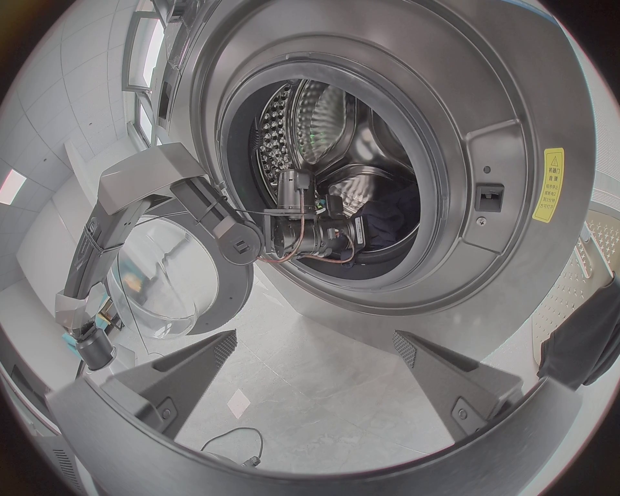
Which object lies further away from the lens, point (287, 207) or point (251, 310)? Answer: point (251, 310)
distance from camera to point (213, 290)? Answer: 367 mm
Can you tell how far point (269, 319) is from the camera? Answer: 692 mm
